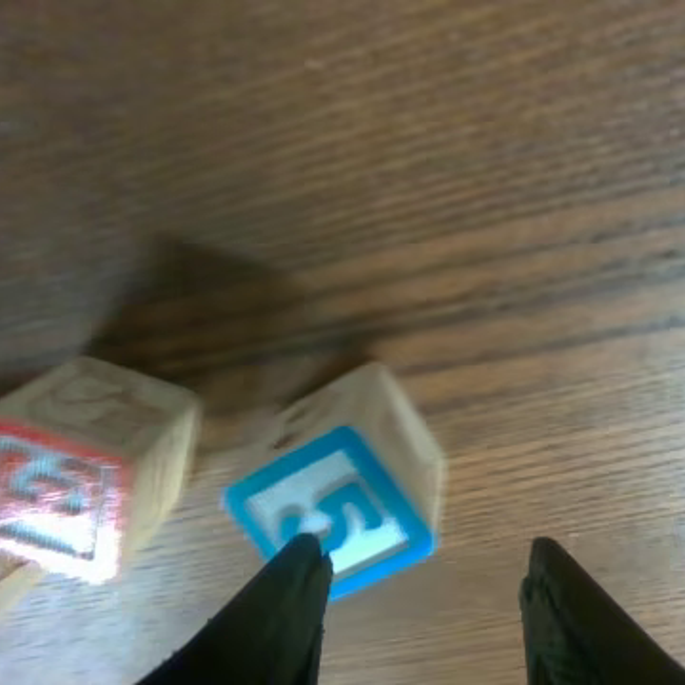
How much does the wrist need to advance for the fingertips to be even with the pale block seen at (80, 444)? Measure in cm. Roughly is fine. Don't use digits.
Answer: two centimetres
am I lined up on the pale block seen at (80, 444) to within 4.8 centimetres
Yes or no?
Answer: no
